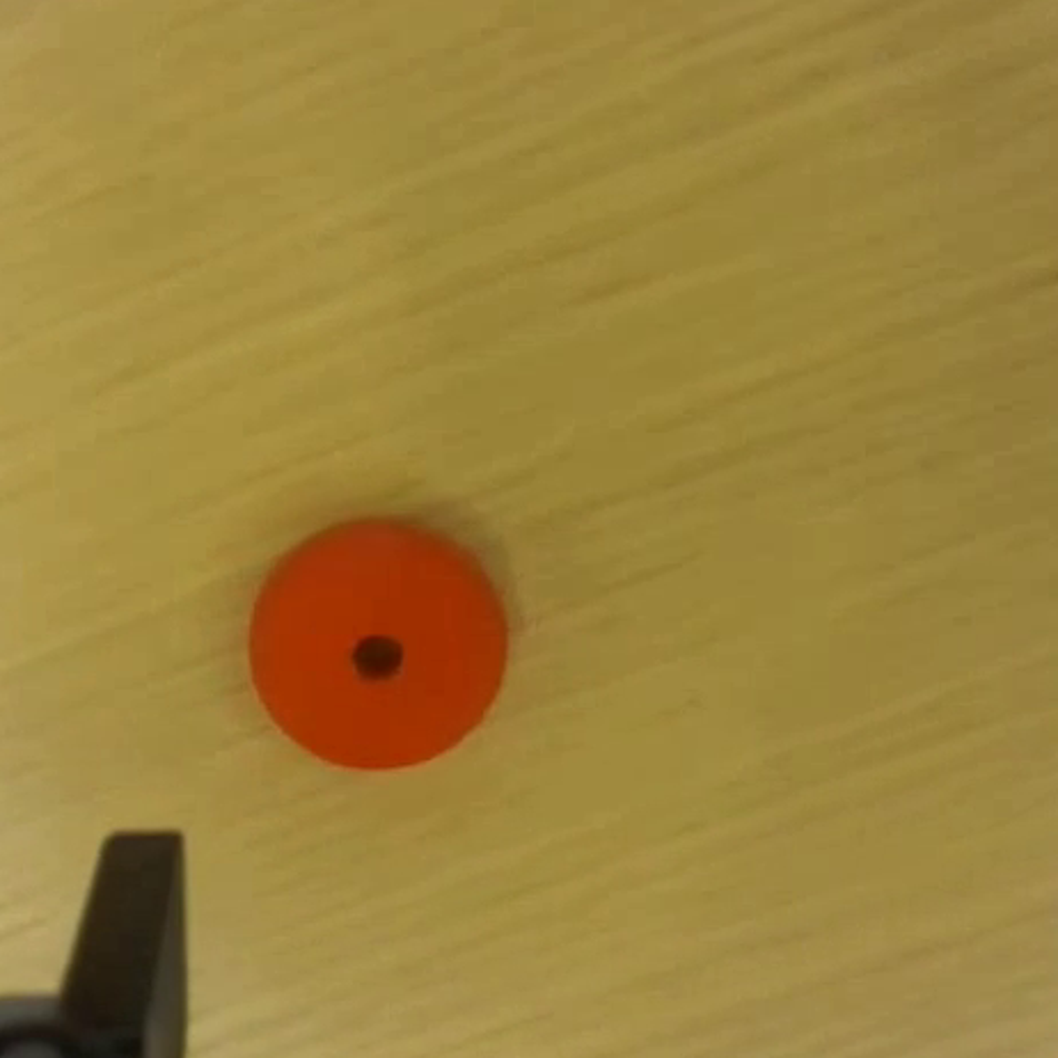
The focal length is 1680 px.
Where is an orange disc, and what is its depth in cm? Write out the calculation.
Position in the image: (381, 633)
Endpoints: (250, 644), (504, 644)
Apparent span = 504 − 250 = 254 px
True span ≈ 3.6 cm
Depth = focal length × true span / apparent span = 1680 × 3.6 / 254 = 23.8 cm
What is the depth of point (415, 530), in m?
0.241
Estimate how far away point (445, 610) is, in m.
0.237
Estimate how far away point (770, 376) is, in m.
0.238
